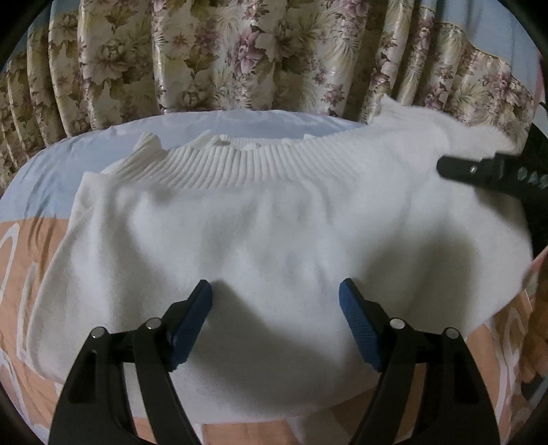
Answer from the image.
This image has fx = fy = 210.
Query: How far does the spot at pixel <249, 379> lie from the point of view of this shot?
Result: 8.9 centimetres
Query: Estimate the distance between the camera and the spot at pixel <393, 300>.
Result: 11.3 centimetres
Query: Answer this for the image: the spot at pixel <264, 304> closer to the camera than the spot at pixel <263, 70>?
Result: yep
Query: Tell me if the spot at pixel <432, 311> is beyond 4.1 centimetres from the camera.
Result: yep
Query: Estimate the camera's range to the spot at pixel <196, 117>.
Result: 30.5 centimetres
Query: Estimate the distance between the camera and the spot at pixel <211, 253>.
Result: 12.5 centimetres
